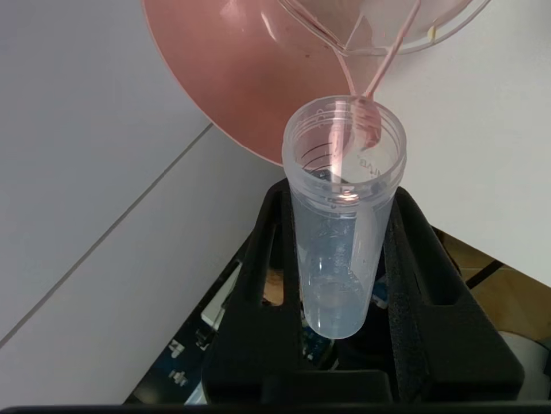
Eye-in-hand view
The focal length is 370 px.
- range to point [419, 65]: 0.230 m
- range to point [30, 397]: 0.412 m
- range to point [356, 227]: 0.106 m
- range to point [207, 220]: 0.579 m
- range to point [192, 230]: 0.547 m
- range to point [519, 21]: 0.175 m
